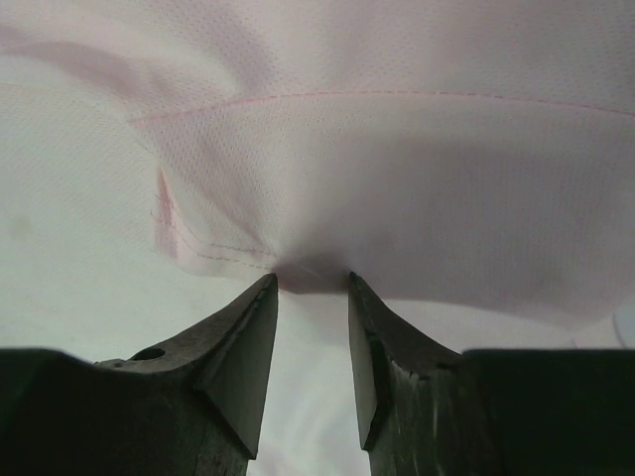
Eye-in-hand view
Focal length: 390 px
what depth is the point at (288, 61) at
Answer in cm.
I'd say 11.1 cm.
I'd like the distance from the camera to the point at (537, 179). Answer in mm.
The camera is 119 mm from the point at (537, 179).
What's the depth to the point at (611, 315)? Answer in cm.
Roughly 14.3 cm.
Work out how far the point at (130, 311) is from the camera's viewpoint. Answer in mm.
Depth: 186 mm.
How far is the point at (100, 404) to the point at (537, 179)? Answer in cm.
approx 12.3 cm
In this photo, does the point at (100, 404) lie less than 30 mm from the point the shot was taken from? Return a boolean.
false
